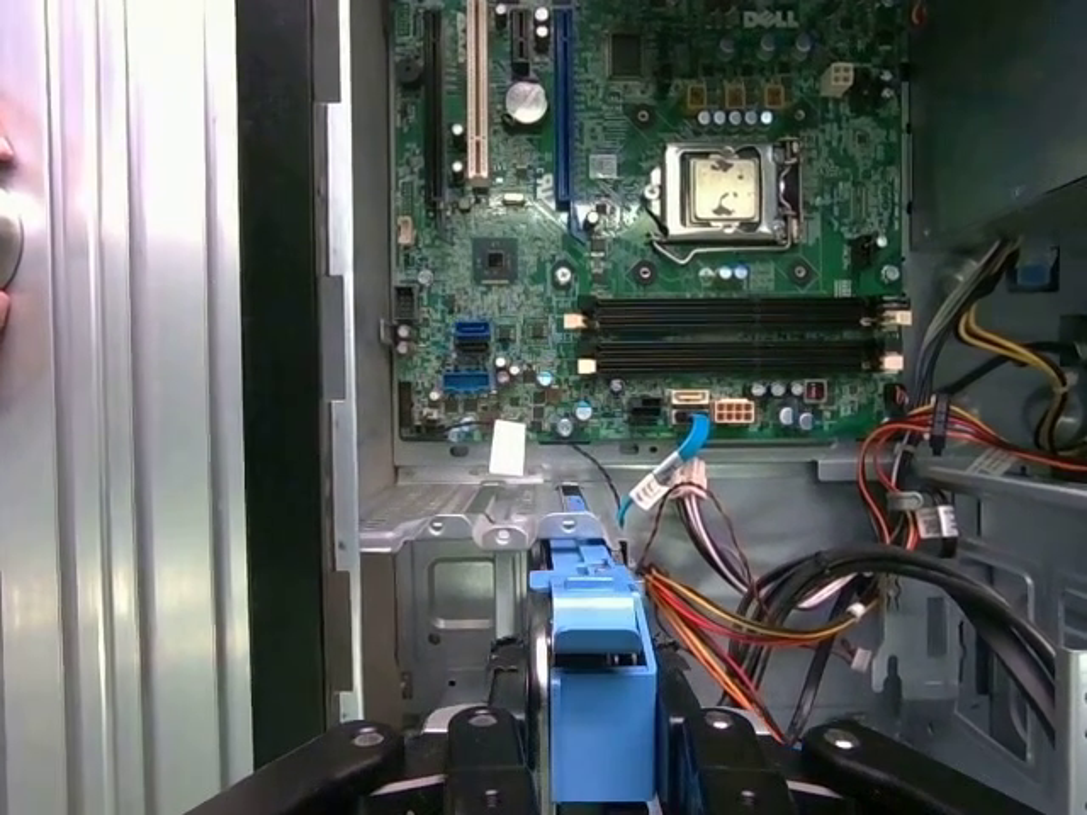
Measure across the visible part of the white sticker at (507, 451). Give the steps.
Real span ≈ 2.2 cm
Endpoints: (506, 474), (510, 421)
Span in the image = √((510 - 506)² + (474 - 421)²) = 53 px
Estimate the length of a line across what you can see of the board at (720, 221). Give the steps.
Real span ≈ 24.4 cm
Endpoints: (396, 221), (901, 221)
Span in the image = 901 - 396 = 505 px
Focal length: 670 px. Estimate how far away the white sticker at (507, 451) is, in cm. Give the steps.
Distance from the camera = focal length · real span / span in the image = 670 · 2.2 / 53 = 27.8 cm
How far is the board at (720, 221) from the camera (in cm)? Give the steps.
Distance from the camera = focal length · real span / span in the image = 670 · 24.4 / 505 = 32.4 cm
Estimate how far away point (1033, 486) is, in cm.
23.2
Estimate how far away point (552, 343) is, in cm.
32.4
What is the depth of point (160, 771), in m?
0.34
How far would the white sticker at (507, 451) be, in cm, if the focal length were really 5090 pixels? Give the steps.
Distance from the camera = focal length · real span / span in the image = 5090 · 2.2 / 53 = 211.3 cm
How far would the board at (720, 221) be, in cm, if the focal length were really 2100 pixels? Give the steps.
Distance from the camera = focal length · real span / span in the image = 2100 · 24.4 / 505 = 101.5 cm
